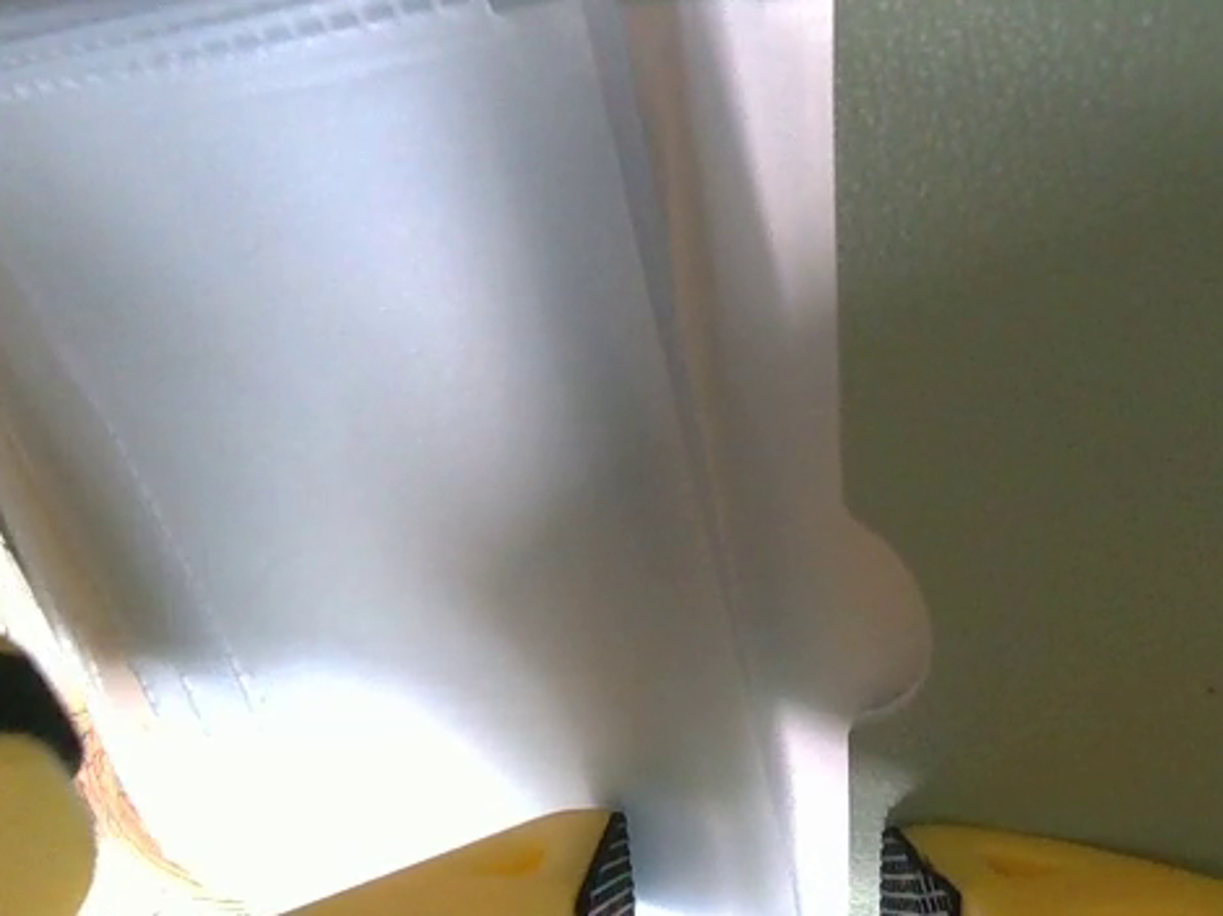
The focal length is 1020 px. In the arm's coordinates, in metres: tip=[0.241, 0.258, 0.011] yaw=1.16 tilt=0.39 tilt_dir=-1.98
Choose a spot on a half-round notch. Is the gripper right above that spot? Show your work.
Half-round notch: pixel (891, 620)
Spot straight below the gripper: (789, 822)
Gap right in the image ≈ 0.009 m
Gap up in the image ≈ 0.025 m
Image right, in the arm's axes = (cos(yaw), sin(yaw)) = (cos(1.16), sin(1.16)) = (0.399, 0.917)
Image up, in the arm's axes = (-sin(yaw), cos(yaw)) = (-0.917, 0.399)
Move = gap right * image right + gap up * image up = 0.009 * (0.399, 0.917) + 0.025 * (-0.917, 0.399) = (-0.019, 0.018) m
New position = tip + move = (0.241, 0.258) + (-0.019, 0.018) = (0.222, 0.276) m
Distance to move = sqrt((-0.019)^2 + 0.018^2) = 0.026 m
Lined up (within 0.02 m)? 0.026 >= 0.02, so no
